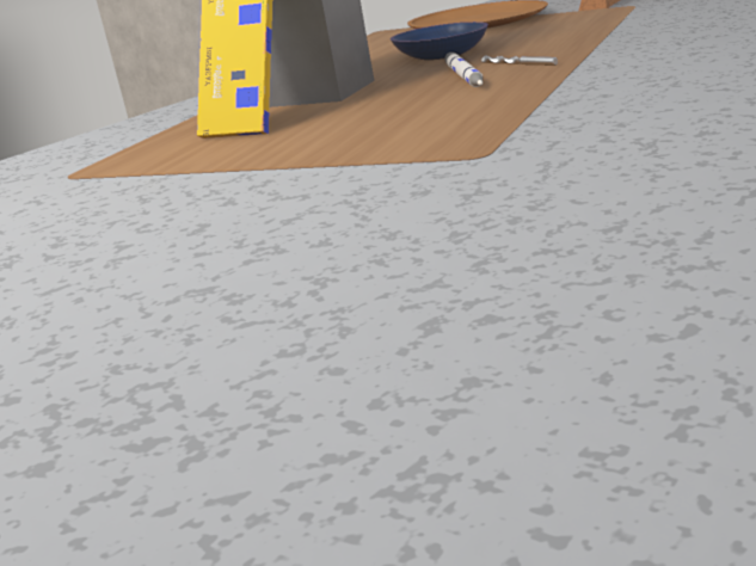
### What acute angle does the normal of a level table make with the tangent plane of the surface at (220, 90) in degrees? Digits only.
29

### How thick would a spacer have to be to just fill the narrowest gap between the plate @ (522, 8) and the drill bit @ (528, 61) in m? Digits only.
0.16

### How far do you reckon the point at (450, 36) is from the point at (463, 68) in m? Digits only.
0.09

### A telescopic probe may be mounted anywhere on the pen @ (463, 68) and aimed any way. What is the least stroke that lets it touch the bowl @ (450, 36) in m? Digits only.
0.02

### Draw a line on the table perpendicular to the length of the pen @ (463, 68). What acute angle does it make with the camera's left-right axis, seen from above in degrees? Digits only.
2

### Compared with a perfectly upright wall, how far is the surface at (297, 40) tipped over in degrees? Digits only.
0

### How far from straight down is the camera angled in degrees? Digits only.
69

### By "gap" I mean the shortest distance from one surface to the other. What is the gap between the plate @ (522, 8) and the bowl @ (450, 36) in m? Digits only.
0.05

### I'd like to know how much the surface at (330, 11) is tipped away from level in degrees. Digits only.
89

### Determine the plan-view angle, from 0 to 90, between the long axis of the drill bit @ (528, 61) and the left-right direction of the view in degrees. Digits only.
49

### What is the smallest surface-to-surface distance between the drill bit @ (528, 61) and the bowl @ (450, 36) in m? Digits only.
0.04

